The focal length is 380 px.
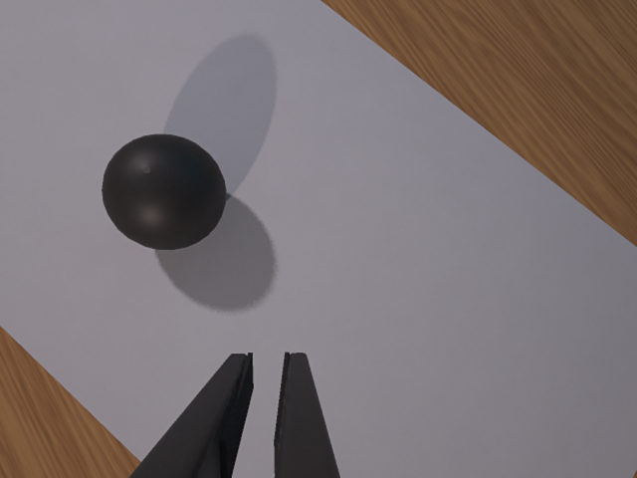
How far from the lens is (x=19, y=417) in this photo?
218 millimetres

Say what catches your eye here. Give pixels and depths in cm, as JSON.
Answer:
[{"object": "ball", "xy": [163, 191], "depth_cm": 18.9}]

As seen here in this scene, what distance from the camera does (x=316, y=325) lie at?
0.796 feet

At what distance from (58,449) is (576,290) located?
0.343 metres

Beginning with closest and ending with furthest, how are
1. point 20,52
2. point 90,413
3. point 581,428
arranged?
point 90,413 < point 581,428 < point 20,52

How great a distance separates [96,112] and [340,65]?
179 mm

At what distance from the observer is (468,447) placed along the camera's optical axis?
23.4 centimetres

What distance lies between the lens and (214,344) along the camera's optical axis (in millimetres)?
235

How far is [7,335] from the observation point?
0.745 feet

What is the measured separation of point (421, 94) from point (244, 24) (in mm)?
146

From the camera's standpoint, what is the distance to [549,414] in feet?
0.794

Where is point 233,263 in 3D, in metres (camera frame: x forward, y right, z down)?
(0.247, -0.056, 0.016)

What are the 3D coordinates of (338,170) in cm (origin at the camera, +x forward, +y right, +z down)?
(26.8, 1.4, -4.8)

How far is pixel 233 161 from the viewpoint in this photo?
0.263 m

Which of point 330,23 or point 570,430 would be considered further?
point 330,23

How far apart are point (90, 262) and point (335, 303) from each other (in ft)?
0.523

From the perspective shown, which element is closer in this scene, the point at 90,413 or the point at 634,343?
the point at 90,413

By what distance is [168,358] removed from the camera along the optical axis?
0.759ft
